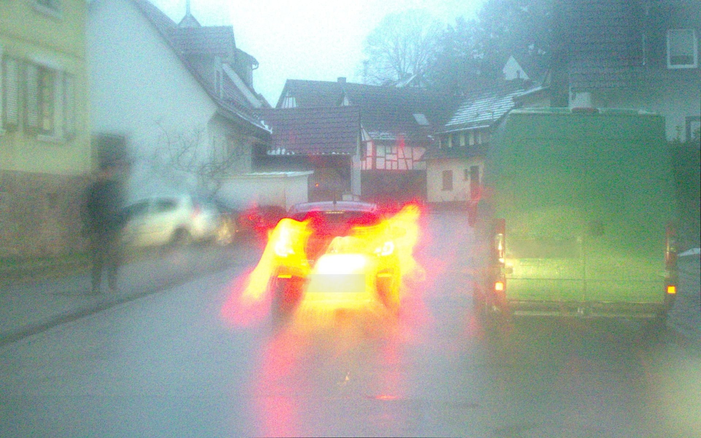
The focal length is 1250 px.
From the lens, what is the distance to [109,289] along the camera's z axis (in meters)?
18.8

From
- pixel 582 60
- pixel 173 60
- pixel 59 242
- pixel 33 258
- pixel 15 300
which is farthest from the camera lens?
pixel 173 60

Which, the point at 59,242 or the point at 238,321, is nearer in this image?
the point at 238,321

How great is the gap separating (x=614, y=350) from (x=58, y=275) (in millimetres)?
12187

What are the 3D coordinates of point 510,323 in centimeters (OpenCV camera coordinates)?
(167, 112, 1285)

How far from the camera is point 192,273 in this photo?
23631 millimetres

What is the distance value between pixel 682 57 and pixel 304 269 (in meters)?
23.6

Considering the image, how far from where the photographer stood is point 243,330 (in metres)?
14.3

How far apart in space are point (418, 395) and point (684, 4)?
91.9 ft

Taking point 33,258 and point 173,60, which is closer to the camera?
point 33,258

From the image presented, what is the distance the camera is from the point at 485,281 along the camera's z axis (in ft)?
42.4

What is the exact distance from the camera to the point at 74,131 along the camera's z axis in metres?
28.4

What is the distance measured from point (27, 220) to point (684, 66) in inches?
781

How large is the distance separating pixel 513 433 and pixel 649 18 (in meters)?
30.8

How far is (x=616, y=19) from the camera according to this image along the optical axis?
1459 inches

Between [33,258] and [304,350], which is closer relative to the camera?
[304,350]

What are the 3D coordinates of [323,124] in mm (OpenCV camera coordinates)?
(-1178, -4328, 60264)

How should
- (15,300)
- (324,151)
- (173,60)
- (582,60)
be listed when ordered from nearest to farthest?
(15,300) < (582,60) < (173,60) < (324,151)

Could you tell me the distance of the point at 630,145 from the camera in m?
12.9

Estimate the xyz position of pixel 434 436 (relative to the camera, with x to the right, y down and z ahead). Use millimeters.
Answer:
(556, 1421, 8059)

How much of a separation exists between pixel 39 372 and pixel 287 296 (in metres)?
4.24

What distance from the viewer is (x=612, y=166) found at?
12.9 m

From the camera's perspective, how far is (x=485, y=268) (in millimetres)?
12939
